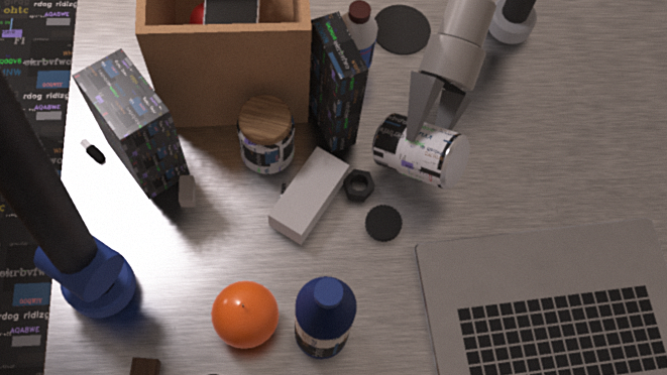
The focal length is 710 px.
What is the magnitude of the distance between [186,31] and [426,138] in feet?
1.04

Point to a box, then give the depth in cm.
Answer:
(133, 122), 81.7 cm

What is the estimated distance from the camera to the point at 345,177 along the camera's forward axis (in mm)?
973

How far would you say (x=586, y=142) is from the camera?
3.413ft

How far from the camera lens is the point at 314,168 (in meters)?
0.96

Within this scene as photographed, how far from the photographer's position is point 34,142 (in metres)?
0.58

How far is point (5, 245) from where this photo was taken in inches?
61.97

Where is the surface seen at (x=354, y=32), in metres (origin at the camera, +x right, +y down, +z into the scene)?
(0.029, -0.211, 0.969)

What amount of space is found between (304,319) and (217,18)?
43.4 centimetres

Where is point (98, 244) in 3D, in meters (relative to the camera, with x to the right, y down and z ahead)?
(-0.268, 0.065, 0.809)

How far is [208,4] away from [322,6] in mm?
217

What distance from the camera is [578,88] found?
1.08 m

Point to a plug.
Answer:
(93, 151)

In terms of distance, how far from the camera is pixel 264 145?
0.92 metres

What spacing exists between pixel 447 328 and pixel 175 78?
47.2 cm

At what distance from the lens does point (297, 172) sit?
3.264 feet
